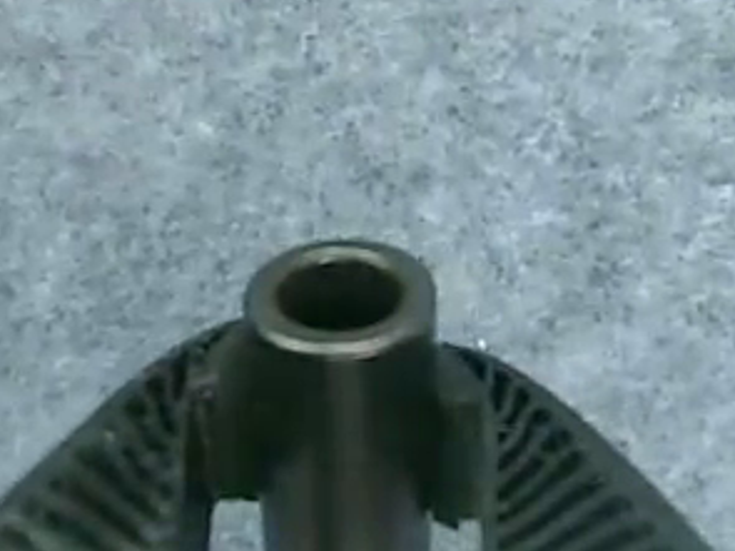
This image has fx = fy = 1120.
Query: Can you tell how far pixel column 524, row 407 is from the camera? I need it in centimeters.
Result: 11 cm.
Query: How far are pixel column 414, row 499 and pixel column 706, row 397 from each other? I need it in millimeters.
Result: 43 mm.
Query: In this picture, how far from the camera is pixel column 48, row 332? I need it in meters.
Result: 0.15 m.
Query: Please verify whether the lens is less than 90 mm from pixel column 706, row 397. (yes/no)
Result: No.
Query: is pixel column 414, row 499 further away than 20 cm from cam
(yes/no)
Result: No.
